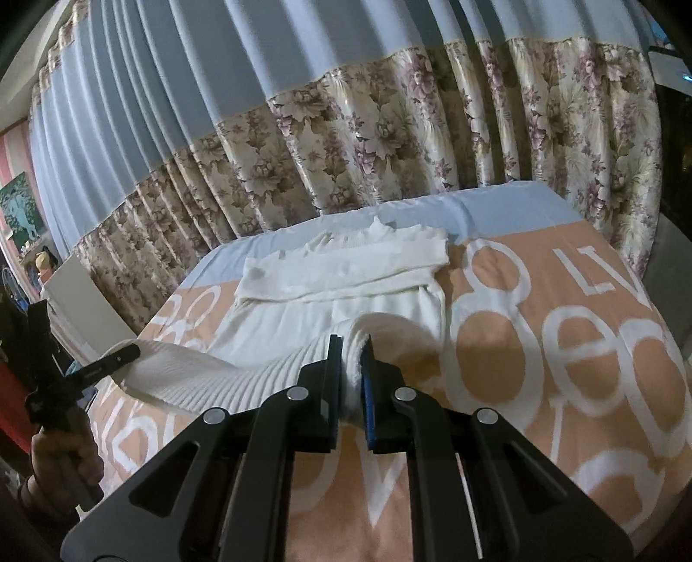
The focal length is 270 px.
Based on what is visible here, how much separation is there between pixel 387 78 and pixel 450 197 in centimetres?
44.3

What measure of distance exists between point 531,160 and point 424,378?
2.493ft

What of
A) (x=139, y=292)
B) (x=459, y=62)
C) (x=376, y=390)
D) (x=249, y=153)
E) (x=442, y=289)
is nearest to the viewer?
(x=376, y=390)

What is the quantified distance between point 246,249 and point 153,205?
73.3 centimetres

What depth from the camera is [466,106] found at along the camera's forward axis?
584 mm

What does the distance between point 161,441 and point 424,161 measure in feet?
3.098

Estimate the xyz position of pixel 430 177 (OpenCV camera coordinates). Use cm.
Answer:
(26.6, -31.0, 77.1)

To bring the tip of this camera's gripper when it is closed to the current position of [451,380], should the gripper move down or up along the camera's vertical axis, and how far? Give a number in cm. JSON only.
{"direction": "down", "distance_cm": 7.4}

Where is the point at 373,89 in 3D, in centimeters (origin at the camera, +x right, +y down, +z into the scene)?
(8.2, -56.3, 65.8)

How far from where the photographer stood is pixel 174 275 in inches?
52.45

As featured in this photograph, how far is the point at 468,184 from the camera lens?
2.477ft

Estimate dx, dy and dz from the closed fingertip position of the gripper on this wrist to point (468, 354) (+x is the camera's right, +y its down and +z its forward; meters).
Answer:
(0.136, 0.051, 0.140)

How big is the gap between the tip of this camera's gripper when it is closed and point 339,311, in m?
0.264

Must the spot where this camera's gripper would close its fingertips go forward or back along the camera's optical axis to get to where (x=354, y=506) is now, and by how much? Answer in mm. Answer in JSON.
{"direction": "forward", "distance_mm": 44}

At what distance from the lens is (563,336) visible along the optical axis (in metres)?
0.226

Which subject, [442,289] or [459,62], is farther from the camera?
[459,62]

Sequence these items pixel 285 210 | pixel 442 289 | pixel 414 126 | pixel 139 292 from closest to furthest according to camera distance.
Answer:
1. pixel 442 289
2. pixel 414 126
3. pixel 285 210
4. pixel 139 292

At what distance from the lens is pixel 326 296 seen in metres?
0.422

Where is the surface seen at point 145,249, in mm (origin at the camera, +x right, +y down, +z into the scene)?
(-1232, -165, 1295)

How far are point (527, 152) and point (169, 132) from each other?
1.282 m

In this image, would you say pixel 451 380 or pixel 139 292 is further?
pixel 139 292

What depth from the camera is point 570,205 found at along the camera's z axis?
0.400 metres

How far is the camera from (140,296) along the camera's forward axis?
1457 millimetres

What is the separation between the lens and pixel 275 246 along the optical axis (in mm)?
689

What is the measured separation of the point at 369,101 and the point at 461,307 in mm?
647

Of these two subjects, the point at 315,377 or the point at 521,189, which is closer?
the point at 315,377

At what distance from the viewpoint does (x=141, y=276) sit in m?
1.416
